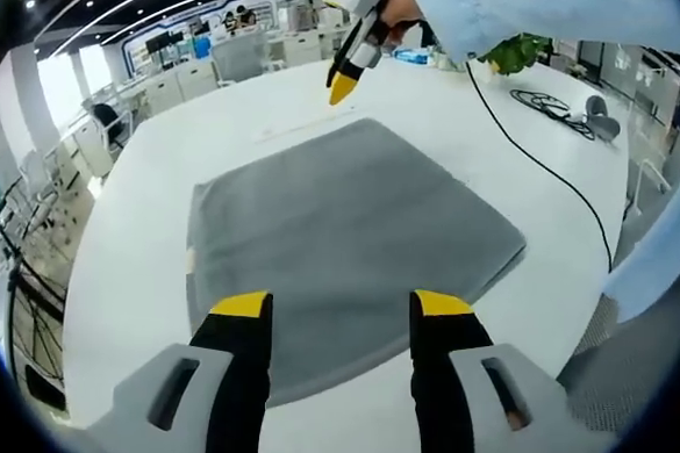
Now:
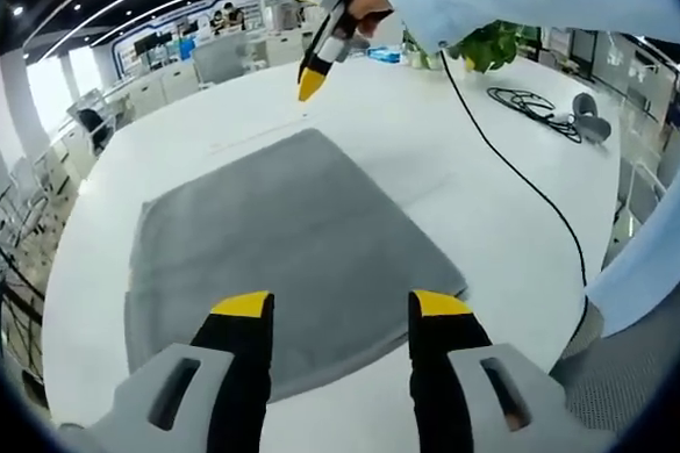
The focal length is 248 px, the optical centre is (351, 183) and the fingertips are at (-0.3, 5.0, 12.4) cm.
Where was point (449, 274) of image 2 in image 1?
[509, 245]
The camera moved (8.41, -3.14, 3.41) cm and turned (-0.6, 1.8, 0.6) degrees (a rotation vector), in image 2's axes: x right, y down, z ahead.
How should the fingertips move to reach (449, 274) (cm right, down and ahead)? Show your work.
Match in image 1: (509, 245)
Lens distortion: too large to triangulate
Depth by eye ≈ 21.9 cm
Right of the camera ≈ 9.7 cm
Down from the camera ≈ 9.0 cm
From the fingertips = (right, down, depth) − fingertips = (9.7, 9.0, 21.9) − (-0.3, 5.0, 12.4) = (10.0, 4.0, 9.5) cm
Between the fingers? no
